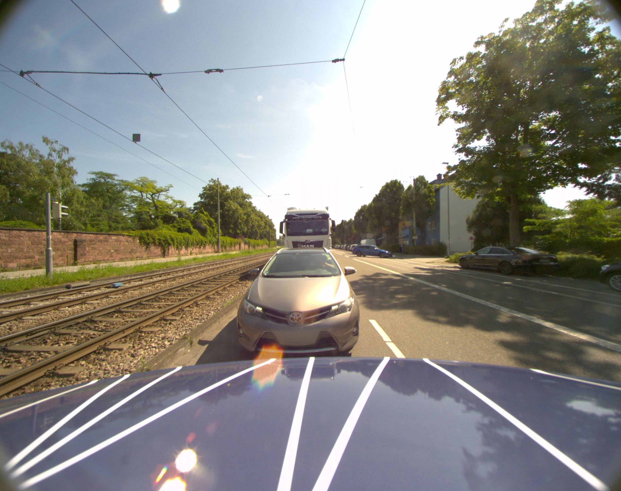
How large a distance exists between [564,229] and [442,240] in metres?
16.9

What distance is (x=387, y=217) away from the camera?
39561 millimetres

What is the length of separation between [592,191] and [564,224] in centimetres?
1470

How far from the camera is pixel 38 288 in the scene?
7.20 meters

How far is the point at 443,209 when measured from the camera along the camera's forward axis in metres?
30.7

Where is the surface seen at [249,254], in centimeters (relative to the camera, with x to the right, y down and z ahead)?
(-816, 128, 2964)

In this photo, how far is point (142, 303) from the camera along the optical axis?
20.3ft

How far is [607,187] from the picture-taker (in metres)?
21.3

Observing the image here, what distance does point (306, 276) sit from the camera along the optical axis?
4754mm

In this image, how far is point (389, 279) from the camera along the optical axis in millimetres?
9952

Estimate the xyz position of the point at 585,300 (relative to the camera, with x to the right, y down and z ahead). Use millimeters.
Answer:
(8158, 1631, 6470)

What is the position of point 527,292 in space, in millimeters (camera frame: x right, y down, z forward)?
(7217, 1569, 7294)

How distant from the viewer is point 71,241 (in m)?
13.3

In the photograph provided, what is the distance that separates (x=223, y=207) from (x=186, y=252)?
26.4m

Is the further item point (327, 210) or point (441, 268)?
point (441, 268)

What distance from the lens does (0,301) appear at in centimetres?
613

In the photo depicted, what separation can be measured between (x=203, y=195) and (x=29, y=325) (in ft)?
184

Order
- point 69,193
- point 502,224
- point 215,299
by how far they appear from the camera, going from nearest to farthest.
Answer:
point 215,299 < point 502,224 < point 69,193

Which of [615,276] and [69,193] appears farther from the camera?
[69,193]

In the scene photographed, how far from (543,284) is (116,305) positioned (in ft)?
50.9

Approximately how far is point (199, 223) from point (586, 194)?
4379cm

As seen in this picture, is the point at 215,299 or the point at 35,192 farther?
the point at 35,192

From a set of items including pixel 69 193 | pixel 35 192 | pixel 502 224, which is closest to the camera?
pixel 502 224
